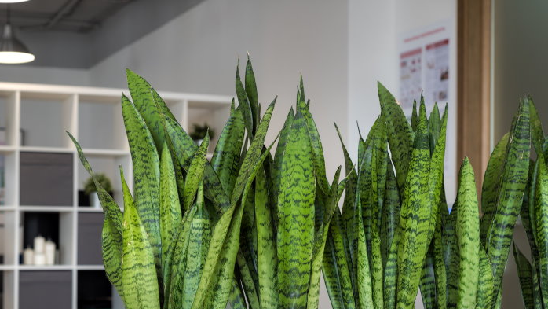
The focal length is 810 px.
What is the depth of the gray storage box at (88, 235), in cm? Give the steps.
Endpoints: (90, 211), (89, 265)
Physical size: about 30.5 cm
Size in pixels = sqrt((90 - 89)^2 + (265 - 211)^2) = 54 px
Depth = focal length * physical size / size in pixels = 810 * 30.5 / 54 = 457.5 cm
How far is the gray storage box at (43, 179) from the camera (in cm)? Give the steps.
Endpoints: (46, 152), (46, 206)
Physical size: about 30.2 cm
Size in pixels = 206 - 152 = 54 px
Depth = focal length * physical size / size in pixels = 810 * 30.2 / 54 = 453.0 cm
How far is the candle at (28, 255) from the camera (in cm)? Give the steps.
Endpoints: (28, 247), (28, 265)
Physical size: about 10.2 cm
Size in pixels = 265 - 247 = 18 px
Depth = focal length * physical size / size in pixels = 810 * 10.2 / 18 = 459.0 cm
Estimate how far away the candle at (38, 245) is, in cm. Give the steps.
Endpoints: (39, 235), (38, 253)
Physical size: about 10.0 cm
Size in pixels = sqrt((39 - 38)^2 + (253 - 235)^2) = 18 px
Depth = focal length * physical size / size in pixels = 810 * 10.0 / 18 = 450.0 cm
